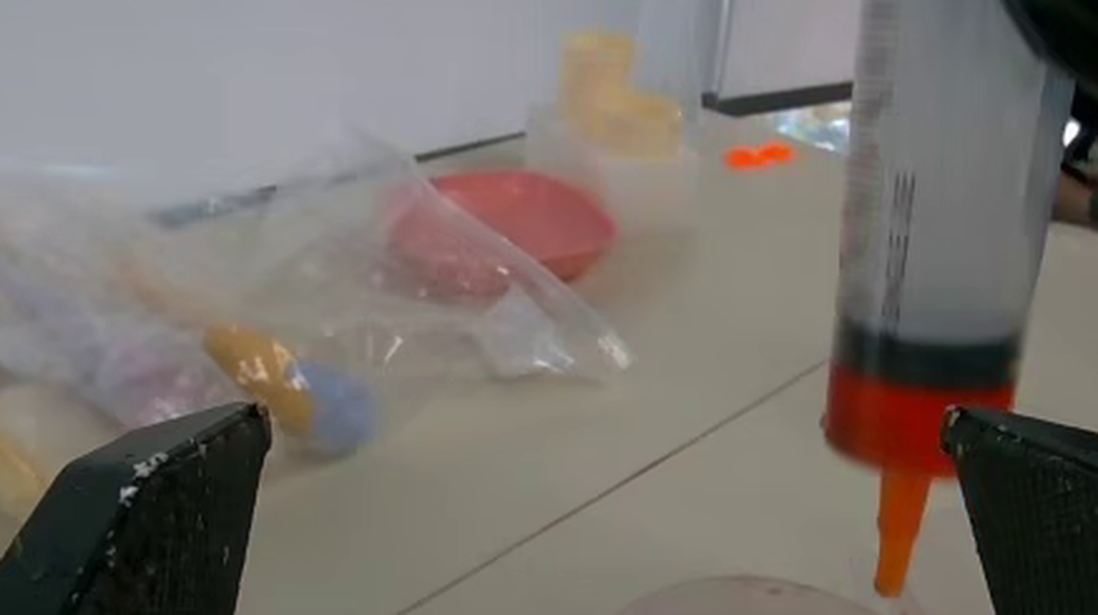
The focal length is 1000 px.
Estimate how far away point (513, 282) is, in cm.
51.6
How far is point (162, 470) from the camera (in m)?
0.076
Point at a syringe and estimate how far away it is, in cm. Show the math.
Location: (961, 111)
Endpoints: (852, 150), (1054, 190)
Span in pixels = sqrt((1054 - 852)^2 + (190 - 150)^2) = 206 px
Physical span: about 3.7 cm
Depth = focal length * physical span / span in pixels = 1000 * 3.7 / 206 = 18.0 cm
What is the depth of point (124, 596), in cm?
6.8
